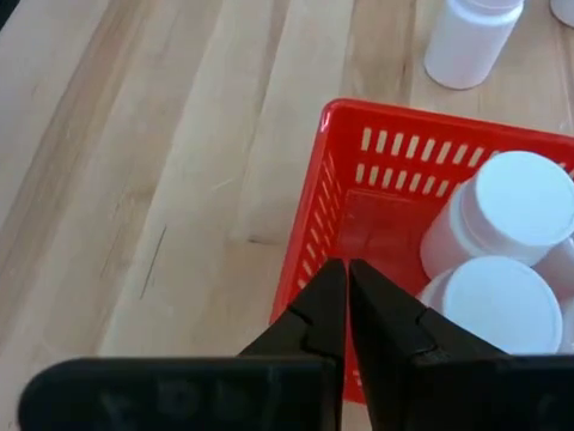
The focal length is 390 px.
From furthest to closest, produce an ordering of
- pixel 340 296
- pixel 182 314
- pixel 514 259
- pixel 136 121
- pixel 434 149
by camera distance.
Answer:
1. pixel 136 121
2. pixel 182 314
3. pixel 434 149
4. pixel 514 259
5. pixel 340 296

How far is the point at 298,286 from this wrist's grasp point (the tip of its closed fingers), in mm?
40

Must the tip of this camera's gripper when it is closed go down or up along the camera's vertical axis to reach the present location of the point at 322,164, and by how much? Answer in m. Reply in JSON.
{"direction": "up", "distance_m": 0.039}

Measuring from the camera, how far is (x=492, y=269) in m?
0.12

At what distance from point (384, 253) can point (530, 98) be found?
138 millimetres

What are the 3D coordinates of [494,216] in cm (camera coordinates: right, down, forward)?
(6.7, 0.0, 12.1)

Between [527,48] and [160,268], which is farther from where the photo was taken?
[527,48]

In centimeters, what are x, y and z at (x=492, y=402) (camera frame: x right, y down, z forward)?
(2.0, 1.9, 3.7)

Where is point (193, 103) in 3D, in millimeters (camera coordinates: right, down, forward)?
(-56, -68, 241)

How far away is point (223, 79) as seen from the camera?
0.807 feet

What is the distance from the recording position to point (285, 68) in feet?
0.81

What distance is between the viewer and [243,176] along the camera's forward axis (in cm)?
21.9

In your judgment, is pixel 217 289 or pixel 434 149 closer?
pixel 434 149

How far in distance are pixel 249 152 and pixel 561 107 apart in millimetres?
189

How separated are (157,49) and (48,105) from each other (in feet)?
0.24

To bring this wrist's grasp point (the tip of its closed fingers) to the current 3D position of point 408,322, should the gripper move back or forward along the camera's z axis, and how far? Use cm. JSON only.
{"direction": "back", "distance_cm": 4.0}

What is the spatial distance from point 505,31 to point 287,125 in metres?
0.13

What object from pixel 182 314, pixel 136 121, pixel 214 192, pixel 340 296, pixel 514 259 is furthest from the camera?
pixel 136 121

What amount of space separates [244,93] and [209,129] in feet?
0.10

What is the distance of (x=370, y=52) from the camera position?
247mm

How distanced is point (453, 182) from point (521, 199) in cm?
6.1

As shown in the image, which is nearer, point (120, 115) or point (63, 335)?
point (63, 335)

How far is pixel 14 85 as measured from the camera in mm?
256

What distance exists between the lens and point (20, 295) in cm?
20.2

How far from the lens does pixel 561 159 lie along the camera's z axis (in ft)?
0.50

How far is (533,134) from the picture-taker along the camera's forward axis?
149mm

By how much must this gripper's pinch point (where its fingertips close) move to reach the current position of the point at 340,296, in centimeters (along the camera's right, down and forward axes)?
(-0.8, -0.2, -2.8)
